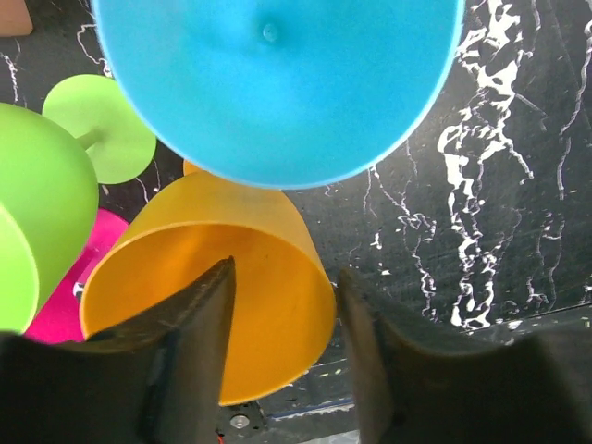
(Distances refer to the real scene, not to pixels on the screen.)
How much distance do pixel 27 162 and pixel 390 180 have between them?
0.770 feet

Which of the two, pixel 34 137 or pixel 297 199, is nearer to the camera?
pixel 34 137

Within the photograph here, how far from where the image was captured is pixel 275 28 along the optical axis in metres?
0.18

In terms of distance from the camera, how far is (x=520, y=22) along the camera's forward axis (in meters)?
0.24

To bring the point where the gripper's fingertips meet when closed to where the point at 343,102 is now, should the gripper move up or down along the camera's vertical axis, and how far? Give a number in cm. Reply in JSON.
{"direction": "up", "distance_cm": 6.1}

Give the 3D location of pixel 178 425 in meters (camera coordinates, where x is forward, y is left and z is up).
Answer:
(0.076, 0.023, -0.043)

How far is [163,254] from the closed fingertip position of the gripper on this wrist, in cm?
6.2

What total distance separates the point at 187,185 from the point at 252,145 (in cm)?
4.3

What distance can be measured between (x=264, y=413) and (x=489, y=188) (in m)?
0.33

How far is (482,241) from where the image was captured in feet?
1.04

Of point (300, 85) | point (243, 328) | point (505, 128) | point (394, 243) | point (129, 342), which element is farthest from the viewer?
point (394, 243)

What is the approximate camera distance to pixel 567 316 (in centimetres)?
36.9

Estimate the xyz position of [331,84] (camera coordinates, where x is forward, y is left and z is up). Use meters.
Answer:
(0.138, -0.016, 0.053)

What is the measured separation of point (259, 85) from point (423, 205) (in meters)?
0.19

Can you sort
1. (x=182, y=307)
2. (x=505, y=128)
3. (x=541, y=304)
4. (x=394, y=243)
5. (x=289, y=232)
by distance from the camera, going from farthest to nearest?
1. (x=541, y=304)
2. (x=394, y=243)
3. (x=505, y=128)
4. (x=289, y=232)
5. (x=182, y=307)

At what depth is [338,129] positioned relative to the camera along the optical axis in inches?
4.65

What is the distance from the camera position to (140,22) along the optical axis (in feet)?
0.31

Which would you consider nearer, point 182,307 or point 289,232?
point 182,307

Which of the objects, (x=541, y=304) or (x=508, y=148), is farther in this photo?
(x=541, y=304)

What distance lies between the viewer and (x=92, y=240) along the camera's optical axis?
28.0 centimetres

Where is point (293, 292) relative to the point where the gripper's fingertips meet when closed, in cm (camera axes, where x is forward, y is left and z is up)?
(1.9, -0.4, -1.3)

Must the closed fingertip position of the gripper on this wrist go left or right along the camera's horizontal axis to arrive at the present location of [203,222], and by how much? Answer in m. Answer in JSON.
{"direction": "left", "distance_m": 0.024}

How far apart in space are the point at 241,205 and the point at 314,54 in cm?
8.0

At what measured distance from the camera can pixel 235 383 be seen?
0.481 feet

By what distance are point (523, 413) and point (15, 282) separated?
0.567ft

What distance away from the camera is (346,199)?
287 millimetres

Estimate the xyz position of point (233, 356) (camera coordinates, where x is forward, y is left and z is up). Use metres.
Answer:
(0.158, 0.024, -0.058)
